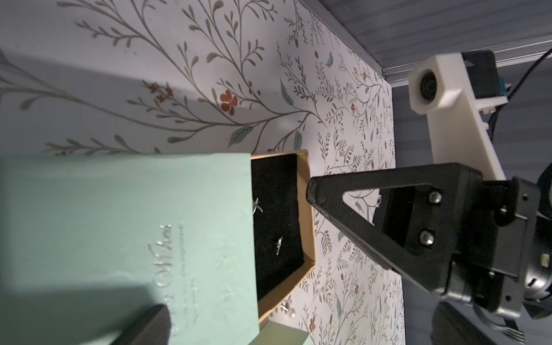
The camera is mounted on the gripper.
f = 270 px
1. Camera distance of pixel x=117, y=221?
roughly 9.0 centimeters
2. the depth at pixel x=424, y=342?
roughly 68.4 centimeters
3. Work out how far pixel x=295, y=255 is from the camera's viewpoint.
roughly 21.9 centimeters
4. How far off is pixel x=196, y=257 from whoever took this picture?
roughly 11.5 centimeters
